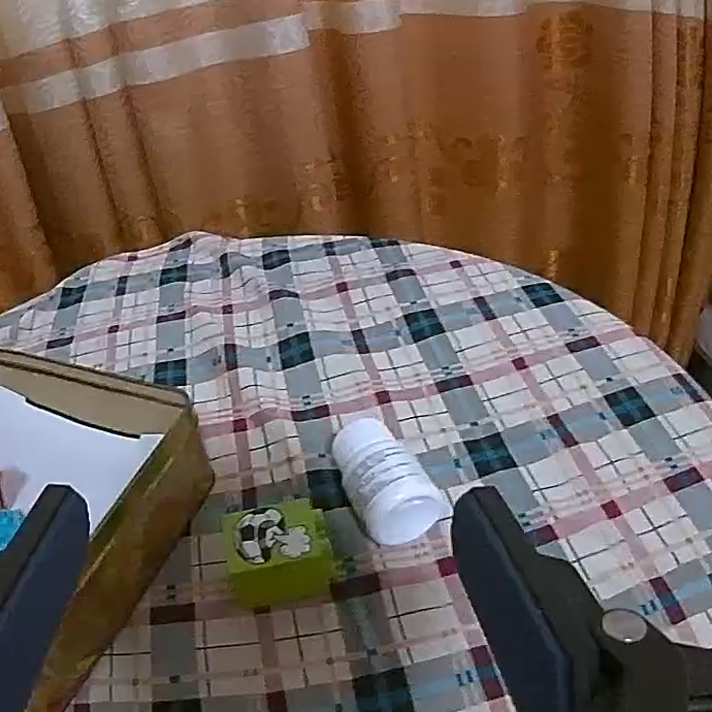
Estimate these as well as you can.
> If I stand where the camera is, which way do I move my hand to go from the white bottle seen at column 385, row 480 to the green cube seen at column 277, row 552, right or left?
Left.
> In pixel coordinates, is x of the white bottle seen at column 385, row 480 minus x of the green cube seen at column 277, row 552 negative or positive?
Positive.
